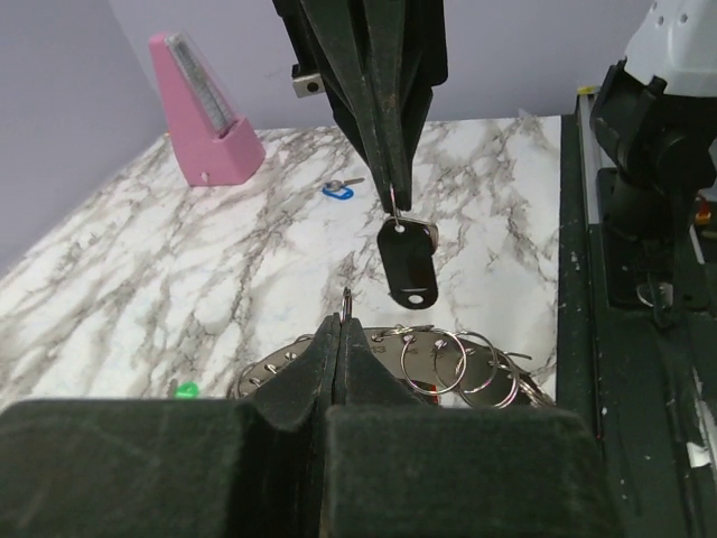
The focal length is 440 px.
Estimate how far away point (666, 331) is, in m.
0.334
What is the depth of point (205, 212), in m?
0.605
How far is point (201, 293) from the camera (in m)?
0.483
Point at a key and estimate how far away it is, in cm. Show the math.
Location: (407, 249)
Edge pixels: (384, 268), (431, 257)
Size in the image = √((431 − 384)² + (268 − 257)²) = 48 px
Actual size ≈ 2.1 cm
Distance = focal length × actual size ÷ size in the image = 440 × 2.1 ÷ 48 = 19.2 cm
